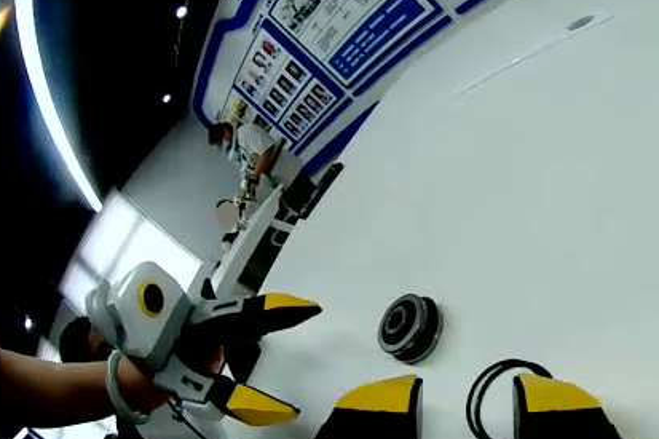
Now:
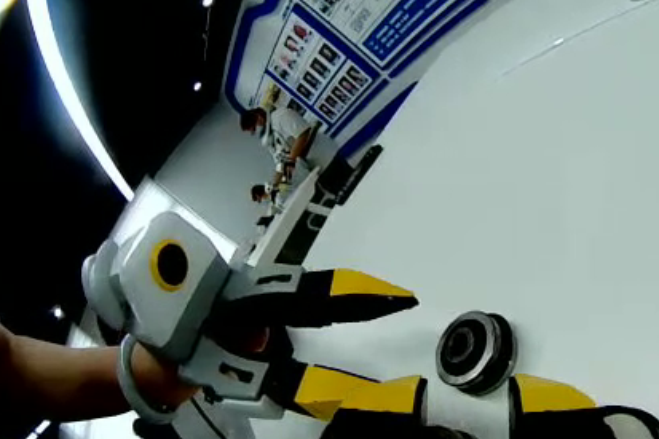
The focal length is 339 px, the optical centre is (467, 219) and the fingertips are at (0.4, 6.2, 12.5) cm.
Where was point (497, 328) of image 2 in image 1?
[424, 306]
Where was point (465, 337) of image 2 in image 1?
[400, 314]
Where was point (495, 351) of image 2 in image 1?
[422, 324]
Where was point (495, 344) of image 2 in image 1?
[422, 318]
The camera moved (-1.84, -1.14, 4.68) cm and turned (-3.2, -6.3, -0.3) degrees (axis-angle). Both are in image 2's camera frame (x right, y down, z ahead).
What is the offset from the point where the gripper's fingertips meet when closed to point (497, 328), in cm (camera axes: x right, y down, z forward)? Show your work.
In image 1: (424, 306)
Lens distortion: small
Corrected for the turn = (424, 306) rotated by (3.2, 6.3, 0.3) degrees = (461, 285)
Disparity in y = 285 - 328 = -43 px
Pixels from centre = 285 - 219 = 66 px
Depth = (focal length * move down - pixels from centre * move ahead) / disparity = (339 * (-1.14) - 66 * 4.68) / (-43) = (-386.46 - 308.88) / (-43) = -695.34 / (-43) = 16.2 cm
Right of the camera ≈ 1.5 cm
Down from the camera ≈ 5.4 cm
From the fingertips = (right, down, depth) - fingertips = (1.5, 5.4, 16.2) - (0.4, 6.2, 12.5) = (1.1, -0.8, 3.7) cm
Between the fingers? no
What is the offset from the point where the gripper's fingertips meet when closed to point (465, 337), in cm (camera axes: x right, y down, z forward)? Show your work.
In image 1: (400, 314)
Lens distortion: small
Corrected for the turn = (400, 314) rotated by (3.2, 6.3, 0.3) degrees = (438, 292)
Disparity in y = 292 - 337 = -45 px
Pixels from centre = 292 - 219 = 73 px
Depth = (focal length * move down - pixels from centre * move ahead) / disparity = (339 * (-1.14) - 73 * 4.68) / (-45) = (-386.46 - 341.64) / (-45) = -728.1 / (-45) = 16.2 cm
Right of the camera ≈ -0.1 cm
Down from the camera ≈ 5.9 cm
From the fingertips = (right, down, depth) - fingertips = (-0.1, 5.9, 16.2) - (0.4, 6.2, 12.5) = (-0.5, -0.3, 3.7) cm
Between the fingers? no
